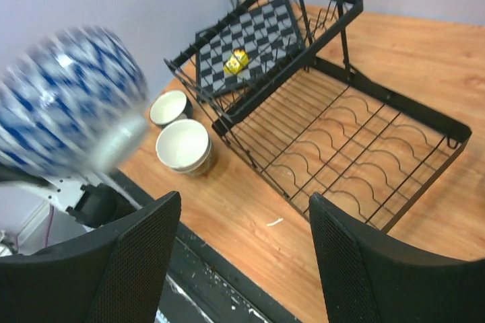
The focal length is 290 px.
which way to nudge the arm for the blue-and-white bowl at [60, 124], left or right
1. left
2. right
1
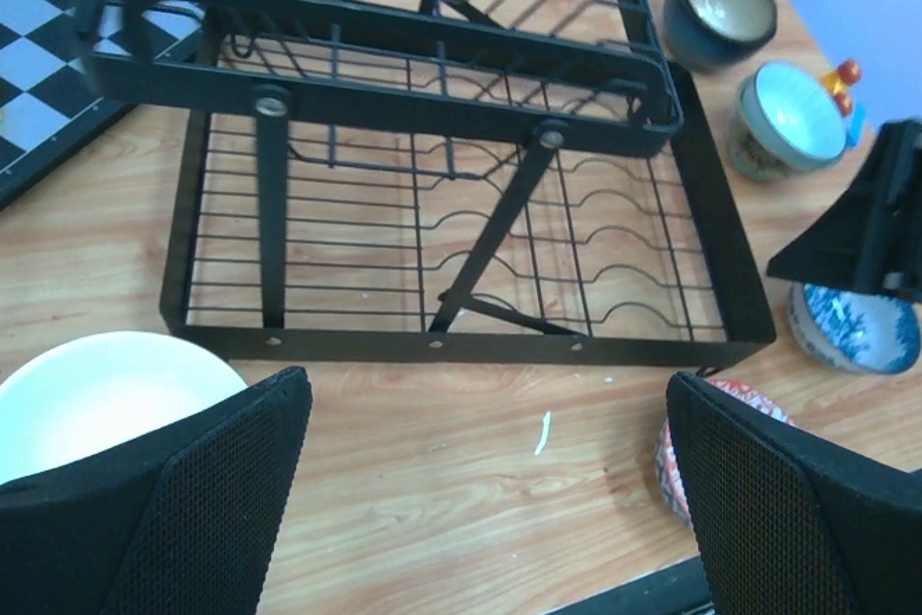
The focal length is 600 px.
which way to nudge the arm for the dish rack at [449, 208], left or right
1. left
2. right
1
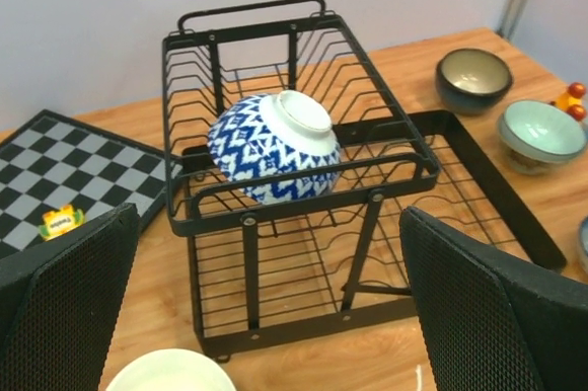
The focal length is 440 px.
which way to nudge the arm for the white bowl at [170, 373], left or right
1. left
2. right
1
